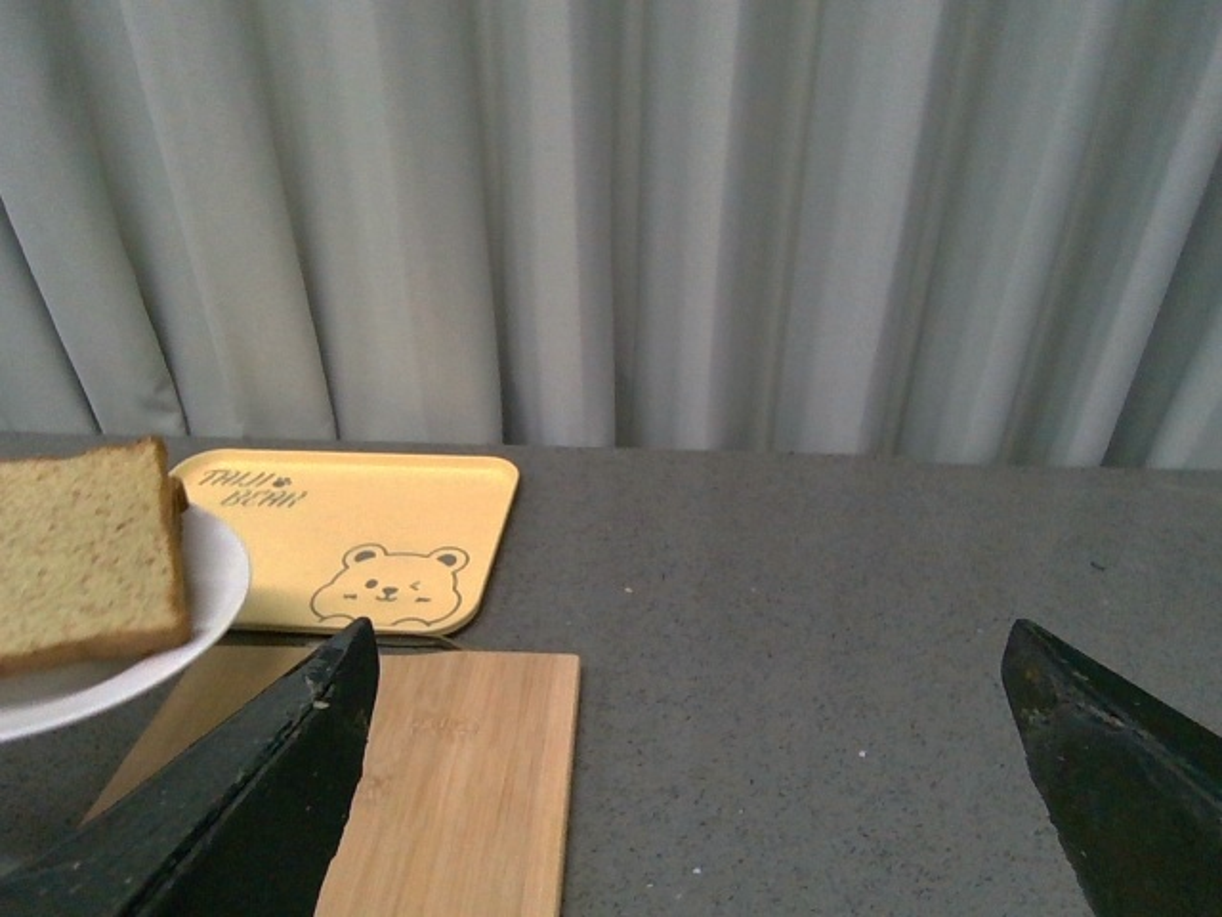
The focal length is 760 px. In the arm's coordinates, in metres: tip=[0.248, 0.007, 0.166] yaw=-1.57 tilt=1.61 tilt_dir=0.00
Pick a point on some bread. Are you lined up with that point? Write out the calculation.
Bread: pixel (90, 539)
Where the gripper would land if lowered vertically: below the picture
Gap right in the picture ≈ -0.268 m
Gap up in the picture ≈ 0.232 m
Picture right, in the arm's axes = (cos(yaw), sin(yaw)) = (cos(-1.57), sin(-1.57)) = (0.001, -1.000)
Picture up, in the arm's axes = (-sin(yaw), cos(yaw)) = (1.000, 0.001)
Move = gap right · picture right + gap up · picture up = -0.268 · (0.001, -1.000) + 0.232 · (1.000, 0.001) = (0.232, 0.268) m
Goal = tip + move = (0.248, 0.007) + (0.232, 0.268) = (0.480, 0.275) m
Length of the move = √(0.232² + 0.268²) = 0.354 m
Lined up (within 0.02 m)? 0.354 ≥ 0.02, so no
